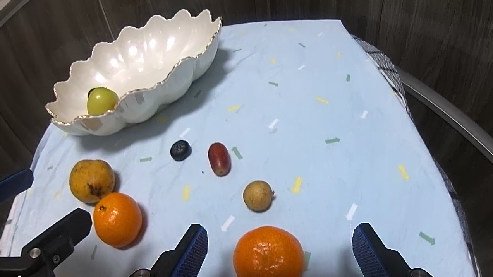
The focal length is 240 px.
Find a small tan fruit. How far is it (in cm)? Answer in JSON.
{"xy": [257, 194], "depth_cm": 17.4}
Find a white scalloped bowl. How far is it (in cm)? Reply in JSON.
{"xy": [152, 64], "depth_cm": 34.3}
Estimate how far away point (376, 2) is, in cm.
33.1
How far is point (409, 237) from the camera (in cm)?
15.7
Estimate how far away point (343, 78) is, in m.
0.279
